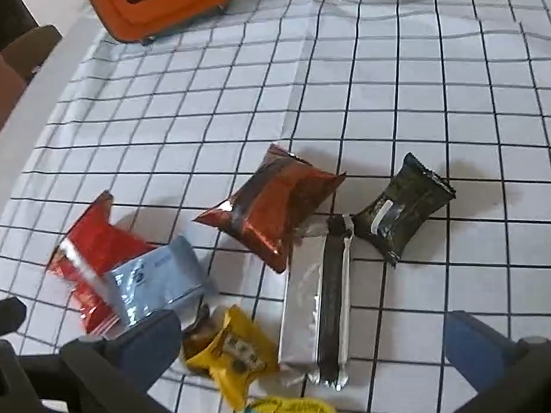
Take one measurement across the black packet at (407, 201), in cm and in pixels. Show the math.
True size ≈ 7.2 cm
Opposite edges: (371, 243), (434, 171)
Size in pixels = √((434 − 371)² + (243 − 171)²) = 96 px
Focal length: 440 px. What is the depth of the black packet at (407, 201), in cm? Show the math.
Distance = focal length × true size / size in pixels = 440 × 7.2 / 96 = 33.0 cm
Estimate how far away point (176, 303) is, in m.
0.33
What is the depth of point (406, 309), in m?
0.31
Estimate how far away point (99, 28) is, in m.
0.61
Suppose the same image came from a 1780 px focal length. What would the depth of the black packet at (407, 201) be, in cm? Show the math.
Distance = focal length × true size / size in pixels = 1780 × 7.2 / 96 = 133.5 cm
